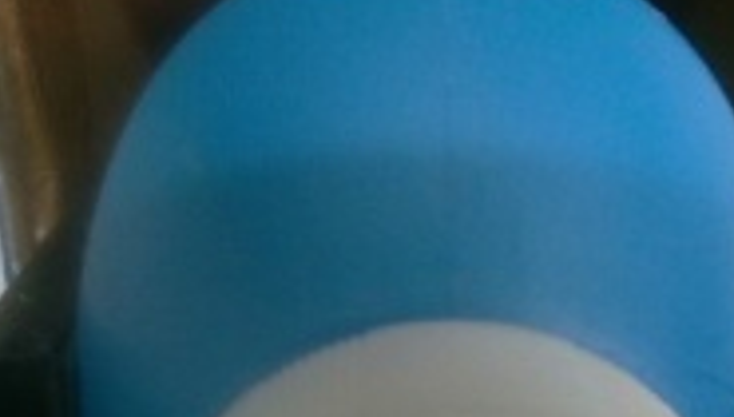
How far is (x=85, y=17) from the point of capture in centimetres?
11.2

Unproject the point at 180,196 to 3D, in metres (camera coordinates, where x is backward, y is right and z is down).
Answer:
(-0.073, -0.016, -0.001)

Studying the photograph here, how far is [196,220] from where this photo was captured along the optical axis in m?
0.071

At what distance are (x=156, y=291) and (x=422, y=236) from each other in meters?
0.023

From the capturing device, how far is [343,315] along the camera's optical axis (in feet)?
0.222

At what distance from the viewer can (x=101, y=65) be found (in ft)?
0.313

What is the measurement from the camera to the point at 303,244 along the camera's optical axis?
0.226ft

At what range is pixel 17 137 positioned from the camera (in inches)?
3.54

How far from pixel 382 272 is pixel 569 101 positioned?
0.022 m

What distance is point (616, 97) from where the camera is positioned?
0.076 m

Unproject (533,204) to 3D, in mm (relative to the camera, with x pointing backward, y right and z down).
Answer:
(-70, 13, 0)

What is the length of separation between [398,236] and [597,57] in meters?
0.025

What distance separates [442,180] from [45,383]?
0.126 ft

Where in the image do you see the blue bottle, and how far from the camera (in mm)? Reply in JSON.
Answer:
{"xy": [430, 192], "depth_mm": 69}

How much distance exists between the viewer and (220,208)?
0.071 meters
